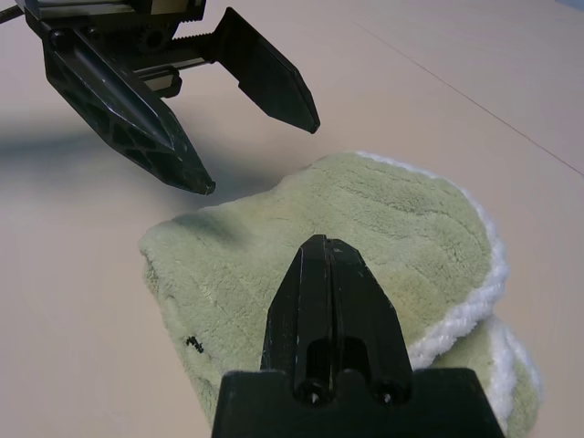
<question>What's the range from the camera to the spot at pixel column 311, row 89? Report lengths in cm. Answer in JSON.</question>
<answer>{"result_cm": 36.7}</answer>
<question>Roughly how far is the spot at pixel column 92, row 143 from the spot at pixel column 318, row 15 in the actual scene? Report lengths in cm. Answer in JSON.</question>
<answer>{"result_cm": 40.5}</answer>
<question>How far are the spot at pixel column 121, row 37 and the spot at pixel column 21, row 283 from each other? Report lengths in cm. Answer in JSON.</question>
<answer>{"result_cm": 13.0}</answer>
